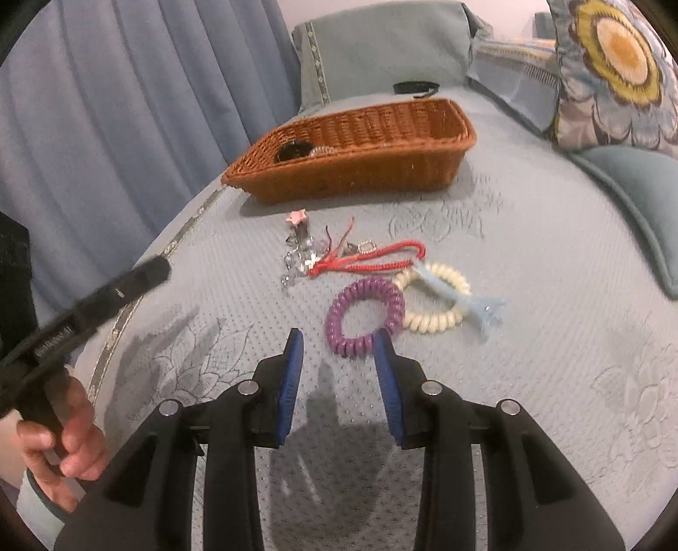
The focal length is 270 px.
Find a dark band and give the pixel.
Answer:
(294, 149)

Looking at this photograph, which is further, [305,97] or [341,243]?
[305,97]

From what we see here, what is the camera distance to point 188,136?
0.583 m

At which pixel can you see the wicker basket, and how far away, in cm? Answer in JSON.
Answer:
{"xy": [385, 161], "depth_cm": 22.6}

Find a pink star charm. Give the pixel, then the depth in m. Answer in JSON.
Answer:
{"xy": [297, 216], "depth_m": 0.265}

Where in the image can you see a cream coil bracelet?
[441, 304]

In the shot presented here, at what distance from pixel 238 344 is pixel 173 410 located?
0.130m

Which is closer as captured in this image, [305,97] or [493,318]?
[493,318]

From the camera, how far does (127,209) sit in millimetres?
437

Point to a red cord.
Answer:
(376,259)

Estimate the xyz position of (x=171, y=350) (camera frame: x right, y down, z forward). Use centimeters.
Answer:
(-15.3, 6.9, 20.3)

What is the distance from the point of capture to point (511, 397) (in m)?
0.112

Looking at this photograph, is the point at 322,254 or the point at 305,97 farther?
the point at 305,97

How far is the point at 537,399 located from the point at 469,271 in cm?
10.3

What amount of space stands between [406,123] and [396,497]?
1.355 ft

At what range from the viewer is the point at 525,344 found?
129 millimetres

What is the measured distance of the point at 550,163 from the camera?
0.267 metres

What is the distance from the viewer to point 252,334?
193mm

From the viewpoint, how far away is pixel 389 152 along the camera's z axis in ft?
0.688

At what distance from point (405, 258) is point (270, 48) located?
48.10 inches

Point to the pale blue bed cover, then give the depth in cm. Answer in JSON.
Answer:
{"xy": [536, 347], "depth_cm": 12.5}

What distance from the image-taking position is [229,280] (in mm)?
245

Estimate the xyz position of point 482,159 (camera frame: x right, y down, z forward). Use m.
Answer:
(0.188, -0.152, 0.290)
